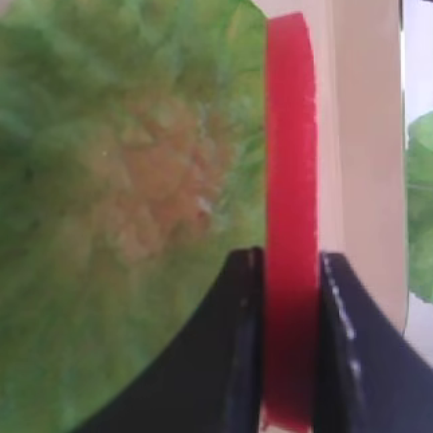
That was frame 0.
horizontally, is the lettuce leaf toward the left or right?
left

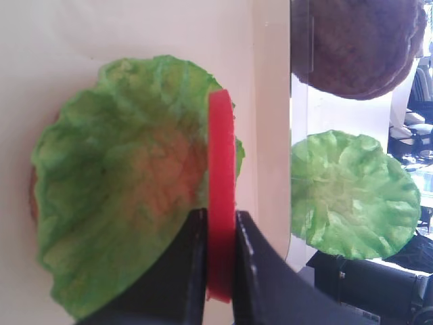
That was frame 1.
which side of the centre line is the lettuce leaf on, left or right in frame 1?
right

